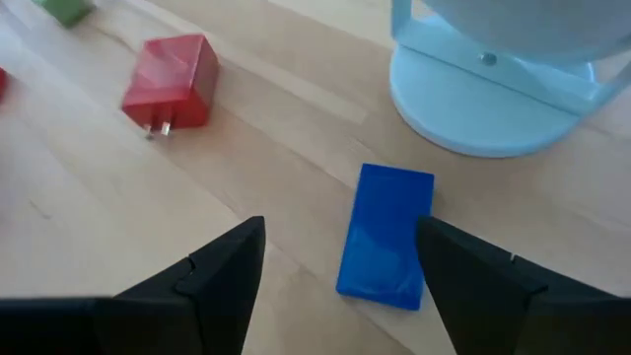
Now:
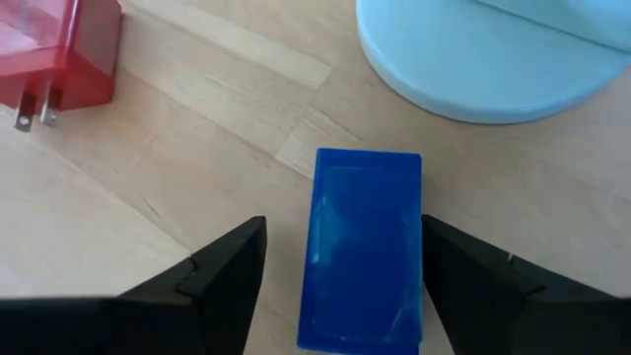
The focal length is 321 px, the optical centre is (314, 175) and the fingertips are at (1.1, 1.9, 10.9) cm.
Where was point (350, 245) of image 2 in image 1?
[377, 232]
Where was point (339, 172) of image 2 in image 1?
[374, 180]
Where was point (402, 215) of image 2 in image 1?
[416, 215]
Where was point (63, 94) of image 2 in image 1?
[177, 117]
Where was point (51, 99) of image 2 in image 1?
[171, 120]
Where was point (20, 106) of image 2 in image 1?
[150, 123]
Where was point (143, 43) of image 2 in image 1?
[231, 86]
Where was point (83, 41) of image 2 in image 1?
[198, 82]
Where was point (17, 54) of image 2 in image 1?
[159, 88]
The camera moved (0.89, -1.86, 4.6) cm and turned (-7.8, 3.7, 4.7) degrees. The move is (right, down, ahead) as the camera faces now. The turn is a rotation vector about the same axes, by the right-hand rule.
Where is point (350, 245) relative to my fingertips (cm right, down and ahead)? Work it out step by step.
Same point in image 1: (377, 232)
Lens distortion: small
Corrected for the turn = (377, 232) rotated by (7.8, -3.7, -4.7) degrees = (358, 183)
Shift in y = 183 − 245 = -62 px
Pixels from centre = 183 − 175 = 8 px
Depth = (focal length × move down − pixels from centre × move ahead) ÷ shift = (321 × (-1.86) − 8 × 4.6) ÷ (-62) = (-597.06 − 36.8) ÷ (-62) = -633.86 ÷ (-62) = 10.2 cm
Right of the camera = (x − centre x) × depth ÷ focal length = (350 − 314) × 10.2 ÷ 321 = 1.1 cm
Down from the camera = (y − centre y) × depth ÷ focal length = (245 − 175) × 10.2 ÷ 321 = 2.2 cm
Offset = (right, down, depth) − fingertips = (1.1, 2.2, 10.2) − (1.1, 1.9, 10.9) = (0.0, 0.3, -0.7) cm
Between the fingers? yes
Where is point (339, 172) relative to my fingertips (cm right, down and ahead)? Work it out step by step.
Same point in image 1: (374, 180)
Lens distortion: small
Corrected for the turn = (374, 180) rotated by (7.8, -3.7, -4.7) degrees = (352, 132)
Shift in y = 132 − 172 = -40 px
Pixels from centre = 132 − 175 = -43 px
Depth = (focal length × move down − pixels from centre × move ahead) ÷ shift = (321 × (-1.86) − (-43) × 4.6) ÷ (-40) = (-597.06 − (-197.8)) ÷ (-40) = -399.26 ÷ (-40) = 10.0 cm
Right of the camera = (x − centre x) × depth ÷ focal length = (339 − 314) × 10.0 ÷ 321 = 0.8 cm
Down from the camera = (y − centre y) × depth ÷ focal length = (172 − 175) × 10.0 ÷ 321 = -0.1 cm
Offset = (right, down, depth) − fingertips = (0.8, -0.1, 10.0) − (1.1, 1.9, 10.9) = (-0.3, -2.0, -0.9) cm
Between the fingers? no
